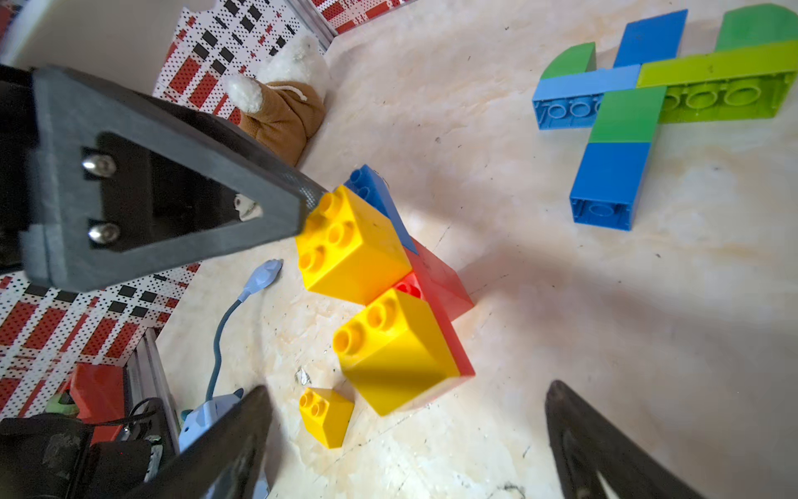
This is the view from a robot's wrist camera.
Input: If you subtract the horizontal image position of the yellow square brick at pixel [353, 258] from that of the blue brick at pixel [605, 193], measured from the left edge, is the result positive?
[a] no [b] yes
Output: [b]
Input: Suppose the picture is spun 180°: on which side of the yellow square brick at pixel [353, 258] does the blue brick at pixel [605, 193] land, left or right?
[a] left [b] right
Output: [a]
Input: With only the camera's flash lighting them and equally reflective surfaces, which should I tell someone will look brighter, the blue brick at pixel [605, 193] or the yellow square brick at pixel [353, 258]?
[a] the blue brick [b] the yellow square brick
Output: [b]
